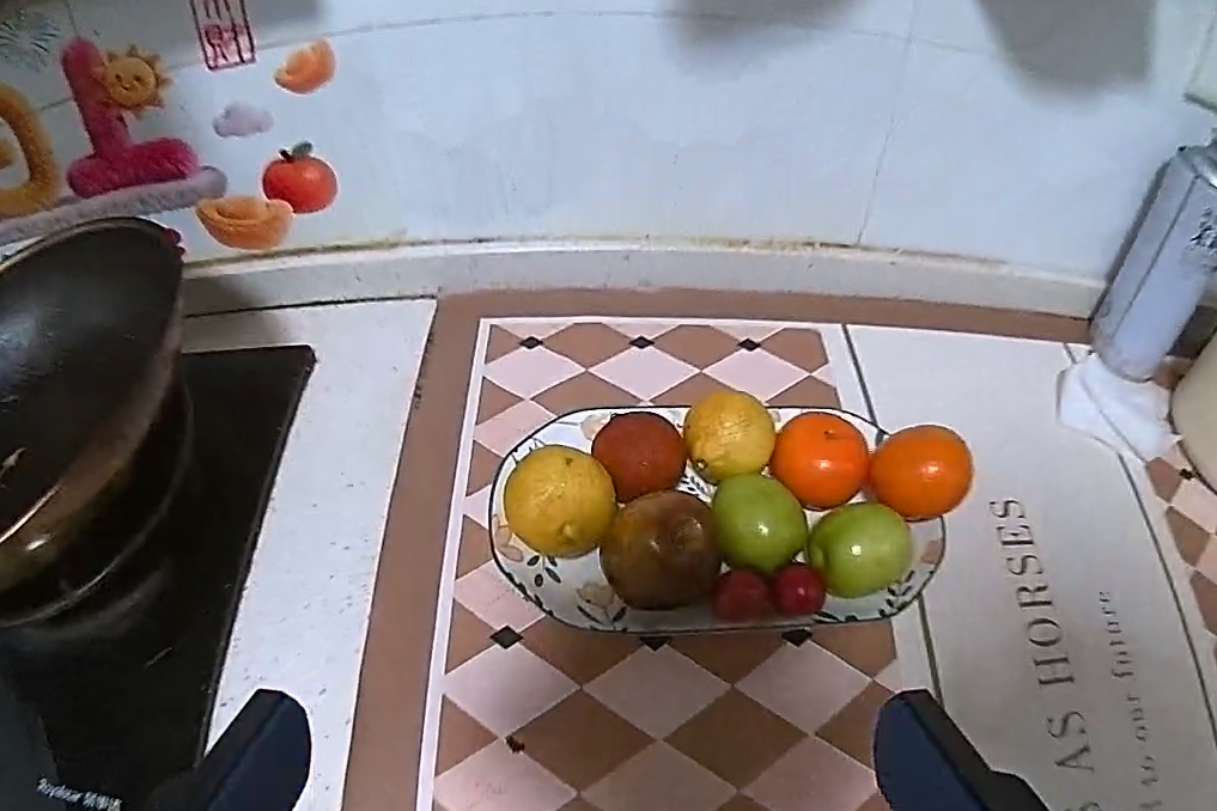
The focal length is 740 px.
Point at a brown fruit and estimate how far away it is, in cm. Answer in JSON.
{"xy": [658, 550], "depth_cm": 37.1}
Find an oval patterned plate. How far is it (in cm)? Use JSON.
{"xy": [925, 556], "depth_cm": 41.2}
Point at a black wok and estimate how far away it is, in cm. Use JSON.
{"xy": [10, 416], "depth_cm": 43.4}
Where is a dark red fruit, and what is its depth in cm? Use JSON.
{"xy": [640, 455], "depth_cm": 42.1}
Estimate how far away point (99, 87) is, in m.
0.413
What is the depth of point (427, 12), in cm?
40.4
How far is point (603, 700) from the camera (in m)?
0.391
